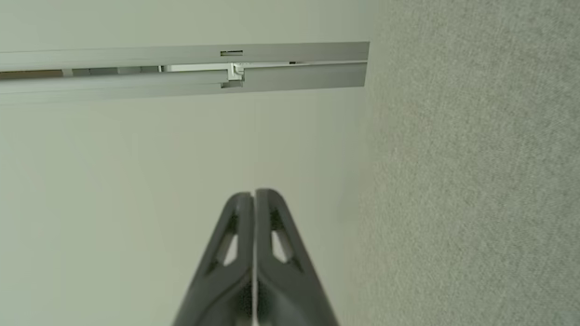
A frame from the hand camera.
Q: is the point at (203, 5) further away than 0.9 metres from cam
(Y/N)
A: N
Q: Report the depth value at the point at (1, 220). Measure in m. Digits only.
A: 0.758
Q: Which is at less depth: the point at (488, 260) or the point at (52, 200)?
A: point at (488, 260)
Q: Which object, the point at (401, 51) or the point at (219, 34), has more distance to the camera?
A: point at (219, 34)
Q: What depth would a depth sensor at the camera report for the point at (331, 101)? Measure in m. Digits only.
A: 0.777
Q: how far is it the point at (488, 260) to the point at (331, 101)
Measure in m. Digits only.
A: 0.564
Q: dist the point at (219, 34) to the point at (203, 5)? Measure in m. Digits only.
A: 0.050
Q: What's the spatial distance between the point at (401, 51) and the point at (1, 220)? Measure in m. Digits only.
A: 0.745
